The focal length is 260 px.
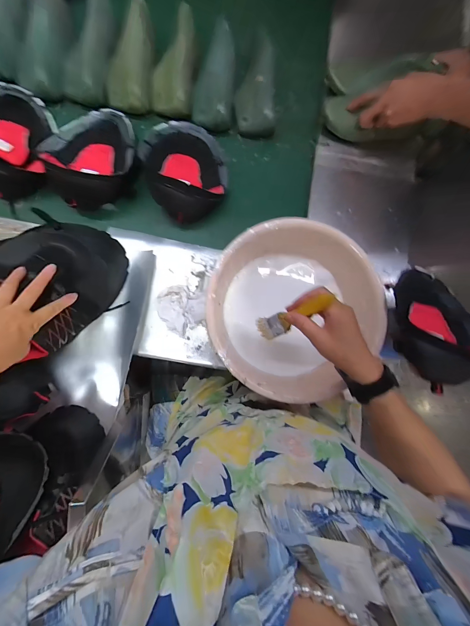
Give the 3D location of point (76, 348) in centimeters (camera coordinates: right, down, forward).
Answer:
(-31.5, 7.1, 51.9)

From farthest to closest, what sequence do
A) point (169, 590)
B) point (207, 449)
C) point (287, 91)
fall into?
point (287, 91) → point (207, 449) → point (169, 590)

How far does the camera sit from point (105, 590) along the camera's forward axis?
0.559 feet

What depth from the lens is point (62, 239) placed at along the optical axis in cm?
43.8

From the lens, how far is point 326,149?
2.030 ft

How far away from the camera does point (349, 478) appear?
0.248 m

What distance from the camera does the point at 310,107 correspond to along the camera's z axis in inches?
25.88

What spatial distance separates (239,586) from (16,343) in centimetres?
39.2

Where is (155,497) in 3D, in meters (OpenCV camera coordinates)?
(-0.074, 0.172, 0.244)

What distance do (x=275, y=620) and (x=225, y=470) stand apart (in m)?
0.106

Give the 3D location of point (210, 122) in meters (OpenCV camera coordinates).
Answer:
(-0.057, -0.444, 0.606)

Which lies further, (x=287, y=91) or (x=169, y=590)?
(x=287, y=91)

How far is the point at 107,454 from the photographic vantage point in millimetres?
387

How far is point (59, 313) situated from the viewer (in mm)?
439

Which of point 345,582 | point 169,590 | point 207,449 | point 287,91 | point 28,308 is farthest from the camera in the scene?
point 287,91

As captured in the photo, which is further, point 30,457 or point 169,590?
point 30,457

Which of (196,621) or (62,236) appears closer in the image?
(196,621)

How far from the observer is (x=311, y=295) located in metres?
0.370

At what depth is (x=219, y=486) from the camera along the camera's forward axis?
0.733 feet

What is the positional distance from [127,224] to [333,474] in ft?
1.995

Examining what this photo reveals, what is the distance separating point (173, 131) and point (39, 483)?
2.396 ft

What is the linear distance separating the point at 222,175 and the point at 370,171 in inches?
13.35

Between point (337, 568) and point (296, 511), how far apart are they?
59 millimetres
